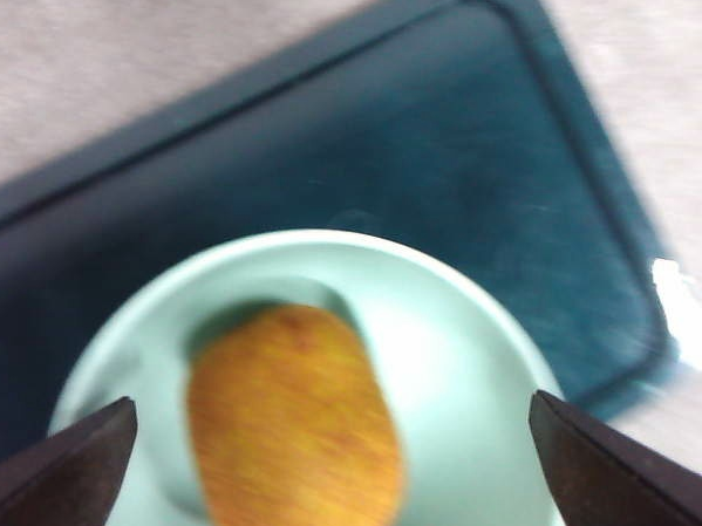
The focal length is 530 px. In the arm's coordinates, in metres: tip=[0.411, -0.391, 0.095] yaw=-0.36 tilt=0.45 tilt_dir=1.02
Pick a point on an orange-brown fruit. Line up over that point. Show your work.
Orange-brown fruit: pixel (292, 432)
Where the gripper would land: (334, 399)
Error right in the picture ≈ -0.011 m
Error up in the picture ≈ -0.008 m
Picture right, in the arm's axes = (cos(yaw), sin(yaw)) = (cos(-0.36), sin(-0.36)) = (0.936, -0.352)
Picture up, in the arm's axes = (-sin(yaw), cos(yaw)) = (0.352, 0.936)
Move = error right * picture right + error up * picture up = -0.011 * (0.936, -0.352) + (-0.008) * (0.352, 0.936) = (-0.013, -0.004) m
Target = tip + move = (0.411, -0.391) + (-0.013, -0.004) = (0.398, -0.395) m
Distance to move = sqrt((-0.013)^2 + (-0.004)^2) = 0.014 m
Lined up before moving (within 0.02 m)? 0.014 < 0.02, so yes
